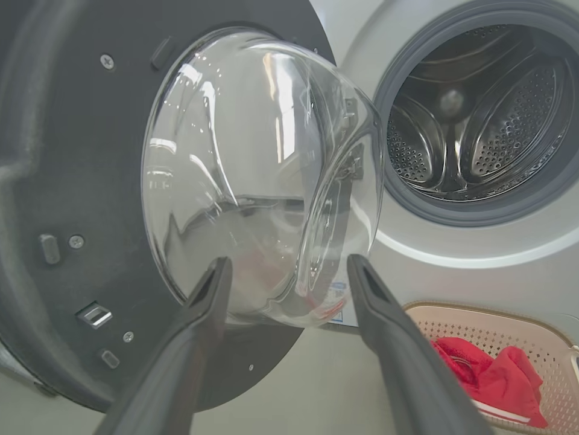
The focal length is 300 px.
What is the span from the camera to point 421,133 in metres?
0.464

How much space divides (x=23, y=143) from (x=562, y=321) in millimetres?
701

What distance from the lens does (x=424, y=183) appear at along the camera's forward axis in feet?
1.621

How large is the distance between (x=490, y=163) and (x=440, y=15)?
225 mm

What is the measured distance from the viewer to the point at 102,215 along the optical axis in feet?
0.530

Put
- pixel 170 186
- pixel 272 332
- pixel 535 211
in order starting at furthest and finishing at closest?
pixel 535 211, pixel 272 332, pixel 170 186

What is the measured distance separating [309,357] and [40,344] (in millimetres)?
529

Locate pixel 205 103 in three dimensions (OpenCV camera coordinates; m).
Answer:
(-0.054, -0.073, 0.189)

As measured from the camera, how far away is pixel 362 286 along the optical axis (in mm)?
85

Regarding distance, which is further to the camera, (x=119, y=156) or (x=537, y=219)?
(x=537, y=219)

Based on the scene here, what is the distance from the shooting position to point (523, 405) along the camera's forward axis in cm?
36.8

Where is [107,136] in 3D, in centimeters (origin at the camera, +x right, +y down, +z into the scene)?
(-9.8, -4.4, 15.6)

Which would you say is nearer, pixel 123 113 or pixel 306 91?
pixel 123 113

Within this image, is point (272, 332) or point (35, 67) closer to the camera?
point (35, 67)

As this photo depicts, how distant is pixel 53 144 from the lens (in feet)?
0.450

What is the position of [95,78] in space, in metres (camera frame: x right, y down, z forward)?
(-0.099, -0.070, 0.145)

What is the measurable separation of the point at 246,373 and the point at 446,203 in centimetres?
39.7

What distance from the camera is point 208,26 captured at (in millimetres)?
194

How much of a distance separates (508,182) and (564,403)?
1.057 feet

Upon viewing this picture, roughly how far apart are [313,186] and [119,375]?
184mm

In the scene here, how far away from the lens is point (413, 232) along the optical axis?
51.4cm

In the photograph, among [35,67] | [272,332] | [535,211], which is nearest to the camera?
[35,67]

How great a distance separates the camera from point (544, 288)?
46.4 centimetres
